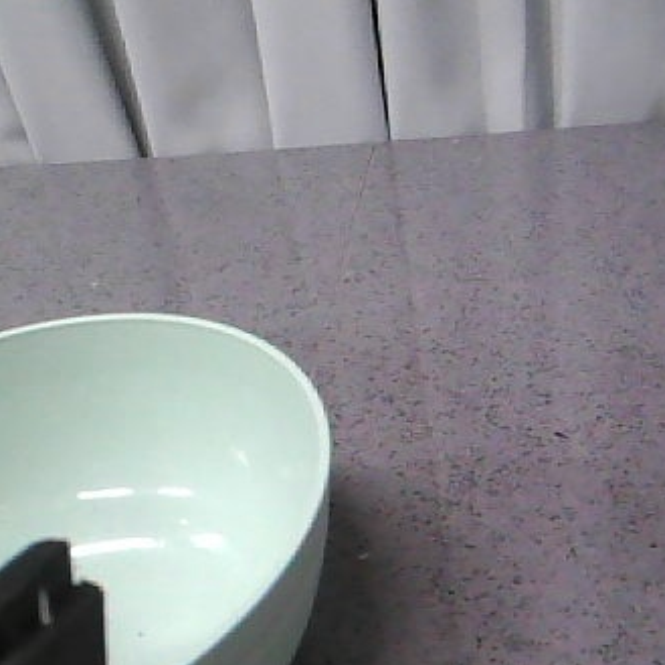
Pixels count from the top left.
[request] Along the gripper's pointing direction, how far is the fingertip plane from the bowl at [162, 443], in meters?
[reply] 0.258
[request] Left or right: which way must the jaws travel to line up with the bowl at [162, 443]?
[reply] left
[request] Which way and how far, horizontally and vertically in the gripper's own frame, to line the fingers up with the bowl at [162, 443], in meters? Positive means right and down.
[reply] [-0.091, 0.111]
